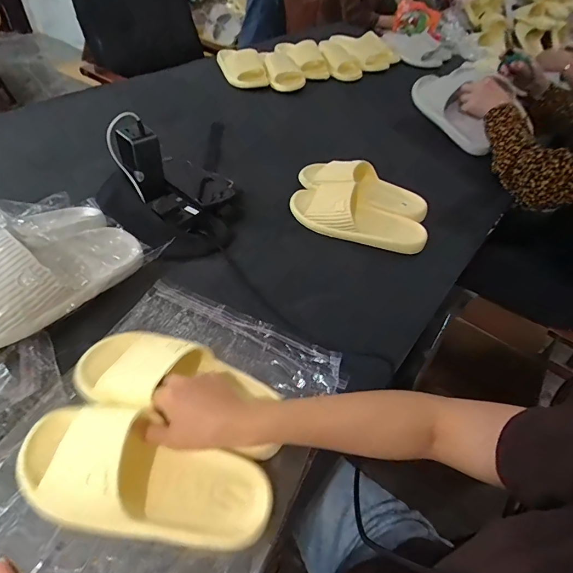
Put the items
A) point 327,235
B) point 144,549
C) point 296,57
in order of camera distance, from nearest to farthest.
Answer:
point 144,549 → point 327,235 → point 296,57

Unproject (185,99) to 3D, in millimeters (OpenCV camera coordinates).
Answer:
(-278, -513, 1050)

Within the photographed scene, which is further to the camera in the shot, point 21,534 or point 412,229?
point 412,229

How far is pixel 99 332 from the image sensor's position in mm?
542

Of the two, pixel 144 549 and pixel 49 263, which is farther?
pixel 49 263

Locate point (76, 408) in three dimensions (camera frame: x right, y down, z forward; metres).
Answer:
(-0.225, 0.131, 0.410)

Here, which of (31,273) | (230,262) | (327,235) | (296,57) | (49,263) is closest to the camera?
(31,273)

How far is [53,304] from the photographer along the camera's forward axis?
457 mm

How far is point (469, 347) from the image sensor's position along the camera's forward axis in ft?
4.249

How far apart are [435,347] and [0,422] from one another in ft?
4.056

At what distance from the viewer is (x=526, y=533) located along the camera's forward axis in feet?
0.825

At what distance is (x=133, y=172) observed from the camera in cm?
63.8

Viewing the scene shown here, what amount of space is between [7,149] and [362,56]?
47.47 inches

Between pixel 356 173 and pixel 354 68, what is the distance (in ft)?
2.400

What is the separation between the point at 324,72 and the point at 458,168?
0.556 meters

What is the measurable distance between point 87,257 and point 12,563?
0.331 m

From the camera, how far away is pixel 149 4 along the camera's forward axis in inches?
59.83

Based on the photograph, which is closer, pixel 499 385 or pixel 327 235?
pixel 327 235

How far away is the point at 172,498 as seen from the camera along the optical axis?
0.366m

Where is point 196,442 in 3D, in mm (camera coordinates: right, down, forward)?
(-88, 152, 375)

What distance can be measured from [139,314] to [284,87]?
2.909 ft

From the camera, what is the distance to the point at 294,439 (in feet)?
1.270

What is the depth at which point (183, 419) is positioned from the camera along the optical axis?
1.235ft
